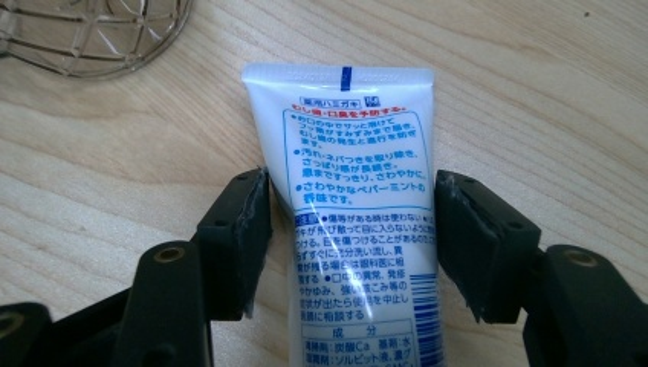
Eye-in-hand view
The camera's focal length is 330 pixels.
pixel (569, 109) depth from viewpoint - 11.8 centimeters
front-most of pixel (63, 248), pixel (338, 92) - pixel (338, 92)
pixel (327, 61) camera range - 11.7 centimeters
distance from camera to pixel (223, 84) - 11.5 centimeters
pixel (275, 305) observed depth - 10.5 centimeters
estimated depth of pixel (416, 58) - 11.9 centimeters
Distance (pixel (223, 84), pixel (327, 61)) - 3.7 centimeters
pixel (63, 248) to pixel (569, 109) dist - 17.8 centimeters
